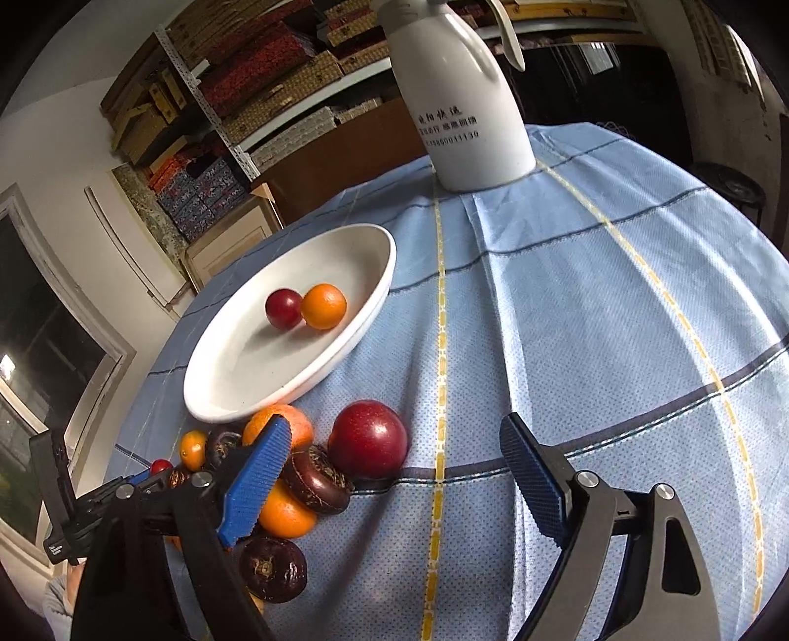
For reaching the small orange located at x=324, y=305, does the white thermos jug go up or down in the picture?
down

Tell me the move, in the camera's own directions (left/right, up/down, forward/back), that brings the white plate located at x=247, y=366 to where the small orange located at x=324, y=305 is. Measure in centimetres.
9.4cm to the right / 5.4cm up / 4.8cm back

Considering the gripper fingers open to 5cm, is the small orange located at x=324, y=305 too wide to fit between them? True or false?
false

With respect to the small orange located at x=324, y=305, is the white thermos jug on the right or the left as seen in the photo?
right

